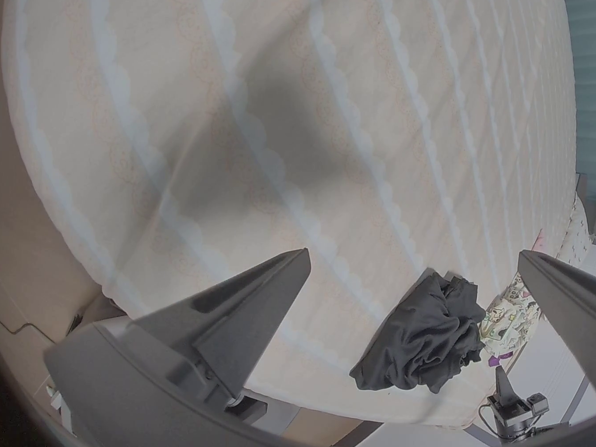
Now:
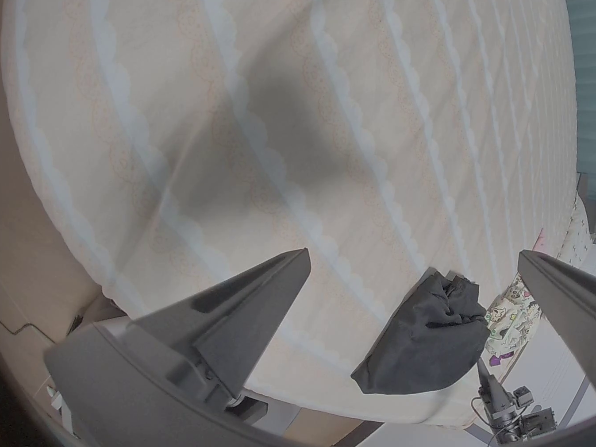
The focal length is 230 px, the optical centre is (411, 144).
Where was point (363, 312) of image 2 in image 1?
[361, 312]
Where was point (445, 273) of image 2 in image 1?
[443, 273]
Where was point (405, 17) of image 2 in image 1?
[403, 19]
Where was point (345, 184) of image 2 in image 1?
[343, 184]
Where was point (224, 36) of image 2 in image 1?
[223, 39]
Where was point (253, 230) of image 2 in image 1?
[252, 230]
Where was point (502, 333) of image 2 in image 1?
[501, 333]
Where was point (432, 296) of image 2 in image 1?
[430, 297]
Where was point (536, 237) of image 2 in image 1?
[534, 238]
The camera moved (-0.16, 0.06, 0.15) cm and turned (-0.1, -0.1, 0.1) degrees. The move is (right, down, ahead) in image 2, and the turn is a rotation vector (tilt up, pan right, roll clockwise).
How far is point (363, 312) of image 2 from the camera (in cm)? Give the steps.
Same point in image 1: (361, 312)
Lens distortion: too large to triangulate
Estimated depth: about 21.3 cm
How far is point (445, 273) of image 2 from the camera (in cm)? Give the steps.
Same point in image 1: (443, 273)
Lens distortion: too large to triangulate
Estimated depth: about 31.5 cm
